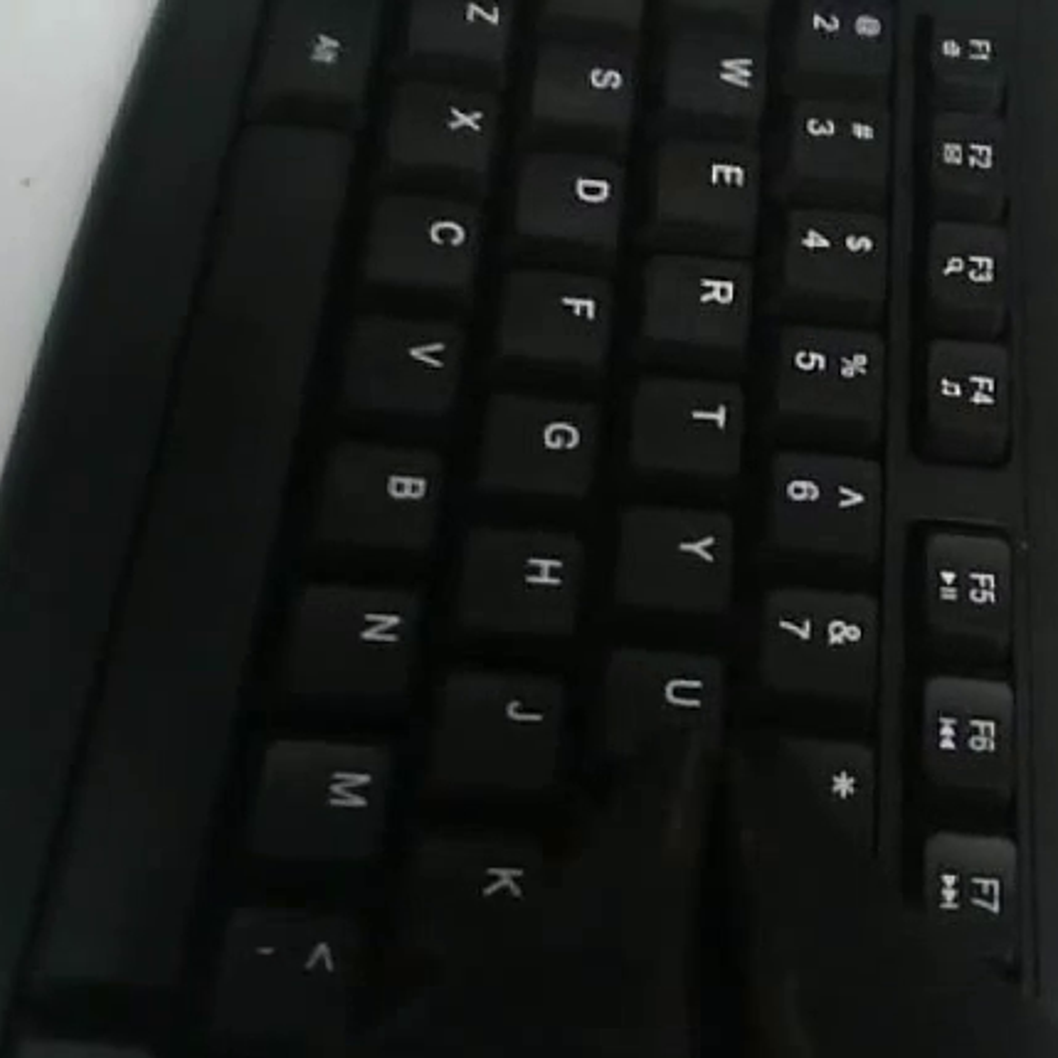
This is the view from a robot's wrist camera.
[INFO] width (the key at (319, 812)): 1.4 cm
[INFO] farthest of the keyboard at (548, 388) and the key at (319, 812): the keyboard
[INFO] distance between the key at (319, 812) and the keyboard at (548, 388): 6.1 cm
